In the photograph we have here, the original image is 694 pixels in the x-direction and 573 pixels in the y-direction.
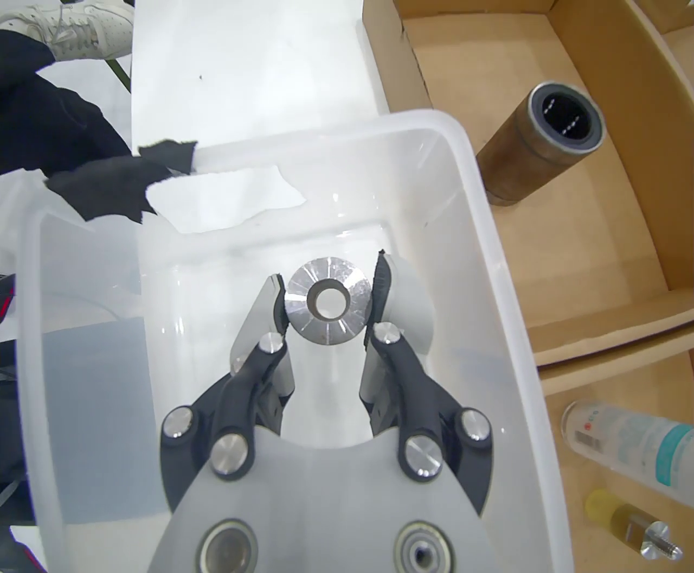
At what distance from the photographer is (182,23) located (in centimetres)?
24.1

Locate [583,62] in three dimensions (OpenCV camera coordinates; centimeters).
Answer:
(23.4, -20.4, 22.0)

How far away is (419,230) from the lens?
0.16 metres

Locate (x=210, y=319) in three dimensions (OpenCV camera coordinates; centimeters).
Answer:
(-9.6, 3.3, 18.9)

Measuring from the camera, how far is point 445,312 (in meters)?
0.14

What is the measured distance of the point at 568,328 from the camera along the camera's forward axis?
0.536ft

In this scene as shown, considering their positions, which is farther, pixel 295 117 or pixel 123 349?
pixel 295 117

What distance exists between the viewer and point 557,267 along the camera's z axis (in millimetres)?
193

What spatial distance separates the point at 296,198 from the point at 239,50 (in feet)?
0.67

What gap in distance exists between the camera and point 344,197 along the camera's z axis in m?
0.16

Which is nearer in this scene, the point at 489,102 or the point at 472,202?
the point at 472,202

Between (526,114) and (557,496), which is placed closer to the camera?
(557,496)

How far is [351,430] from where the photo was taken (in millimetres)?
176

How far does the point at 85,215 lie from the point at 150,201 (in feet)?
0.11

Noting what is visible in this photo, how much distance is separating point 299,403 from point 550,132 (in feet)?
0.75

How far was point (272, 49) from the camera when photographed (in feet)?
0.77

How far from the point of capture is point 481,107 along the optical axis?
21.8cm

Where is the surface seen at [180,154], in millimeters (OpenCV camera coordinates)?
(-64, -48, 101)

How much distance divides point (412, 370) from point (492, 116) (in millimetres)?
244

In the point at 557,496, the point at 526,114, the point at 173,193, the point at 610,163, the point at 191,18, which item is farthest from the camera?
the point at 191,18

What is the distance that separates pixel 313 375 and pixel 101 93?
1384 millimetres

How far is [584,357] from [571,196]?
150 millimetres

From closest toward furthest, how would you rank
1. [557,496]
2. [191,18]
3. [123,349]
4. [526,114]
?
[557,496]
[526,114]
[123,349]
[191,18]
